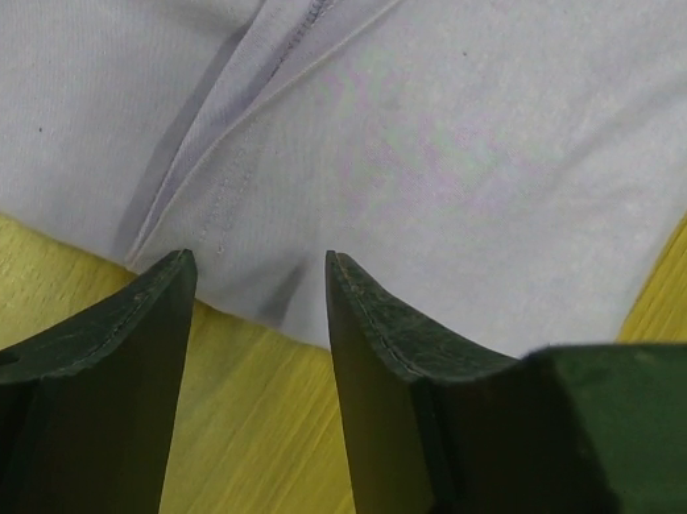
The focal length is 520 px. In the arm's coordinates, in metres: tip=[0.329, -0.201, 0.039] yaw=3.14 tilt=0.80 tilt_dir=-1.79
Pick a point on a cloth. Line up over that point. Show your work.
Cloth: at (429, 79)
Spot straight below the gripper: (246, 246)
Gap right in the picture ≈ 0.066 m
Gap up in the picture ≈ 0.056 m
Picture right, in the arm's axes = (cos(yaw), sin(yaw)) = (cos(3.14), sin(3.14)) = (-1.000, 0.002)
Picture up, in the arm's axes = (-sin(yaw), cos(yaw)) = (-0.002, -1.000)
Move = gap right × picture right + gap up × picture up = 0.066 × (-1.000, 0.002) + 0.056 × (-0.002, -1.000) = (-0.066, -0.056) m
Target = tip + move = (0.329, -0.201) + (-0.066, -0.056) = (0.263, -0.257) m
Length of the move = √((-0.066)² + (-0.056)²) = 0.087 m
Lined up before moving (within 0.02 m)? 0.087 ≥ 0.02, so no
